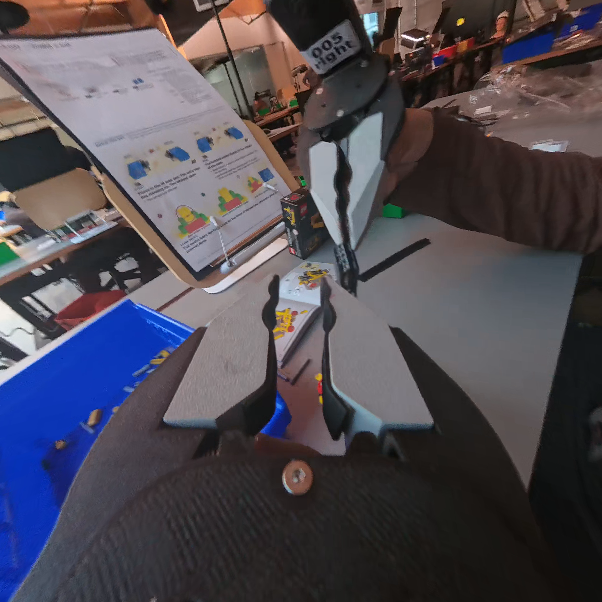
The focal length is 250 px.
Prompt: Is the spot at pixel column 88, row 331 nearer than 7 inches to the camera or not? Answer yes or no.
Response: No

Prompt: How far into the scene is the spot at pixel column 73, row 341, counting from the camera? [inches]
Response: 13.0

Prompt: Give me the depth of the spot at pixel column 381, row 227. [inches]
Response: 21.7

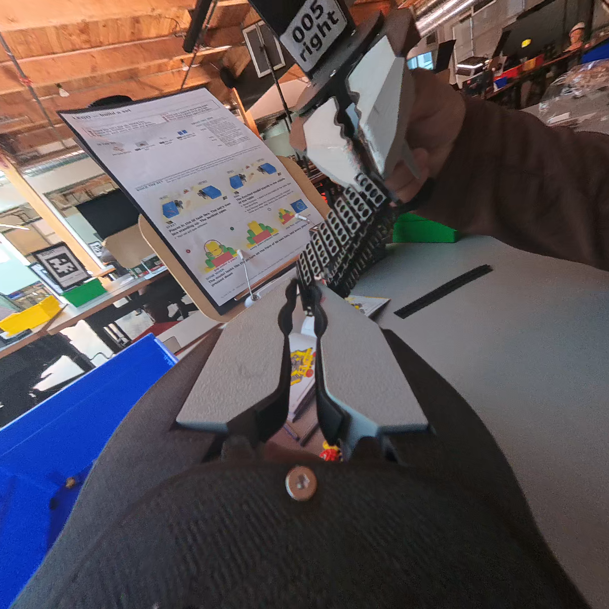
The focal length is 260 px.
Prompt: Is the spot at pixel column 330, row 346 nearer than 2 inches to the camera or not? Answer yes or no.
Response: No

Prompt: How far into the scene is the spot at pixel column 435, row 257, counting from the camera? [inches]
Response: 18.1

Prompt: Give me the depth of the spot at pixel column 105, row 34. [inches]
Response: 145.4

